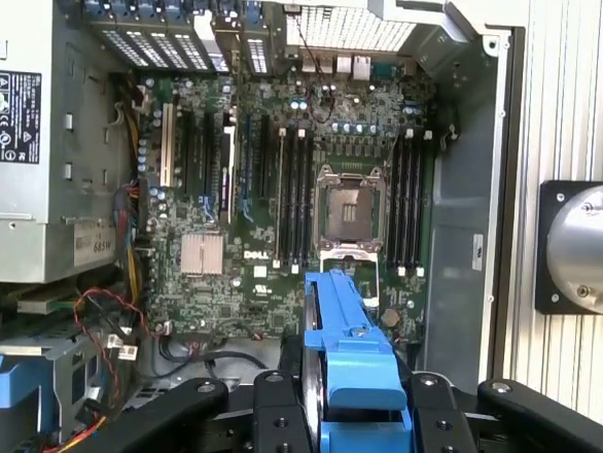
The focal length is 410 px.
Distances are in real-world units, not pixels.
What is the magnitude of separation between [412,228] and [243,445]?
1.254 ft

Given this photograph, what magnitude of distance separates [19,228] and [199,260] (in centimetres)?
18.0

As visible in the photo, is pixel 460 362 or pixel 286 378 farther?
pixel 460 362

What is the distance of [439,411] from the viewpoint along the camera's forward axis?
9.4 cm

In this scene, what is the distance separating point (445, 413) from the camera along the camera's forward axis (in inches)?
3.65

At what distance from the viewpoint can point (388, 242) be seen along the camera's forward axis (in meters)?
0.452

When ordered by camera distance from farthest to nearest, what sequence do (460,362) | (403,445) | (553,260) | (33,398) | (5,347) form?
(553,260) > (33,398) > (460,362) > (5,347) > (403,445)

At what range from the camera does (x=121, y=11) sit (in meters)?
0.316

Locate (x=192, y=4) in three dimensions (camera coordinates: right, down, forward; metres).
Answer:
(-0.082, -0.168, 0.307)

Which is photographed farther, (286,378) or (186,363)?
(186,363)

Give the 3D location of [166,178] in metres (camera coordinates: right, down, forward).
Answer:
(-0.143, -0.051, 0.432)

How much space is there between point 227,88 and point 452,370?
1.200 feet

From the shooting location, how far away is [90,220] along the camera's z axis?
35.5 cm

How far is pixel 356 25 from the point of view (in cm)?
34.1

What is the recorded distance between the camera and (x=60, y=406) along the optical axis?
32.2cm

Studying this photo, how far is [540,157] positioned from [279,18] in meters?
0.355

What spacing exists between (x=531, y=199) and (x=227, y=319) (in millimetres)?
386

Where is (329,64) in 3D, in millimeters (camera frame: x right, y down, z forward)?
(30, -170, 428)

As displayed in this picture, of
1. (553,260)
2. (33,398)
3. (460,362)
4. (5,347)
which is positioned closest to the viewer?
(5,347)

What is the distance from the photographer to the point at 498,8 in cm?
29.9

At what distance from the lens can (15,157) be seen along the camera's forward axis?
29.2 cm

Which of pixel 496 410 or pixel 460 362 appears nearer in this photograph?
pixel 496 410

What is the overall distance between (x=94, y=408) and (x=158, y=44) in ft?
1.028
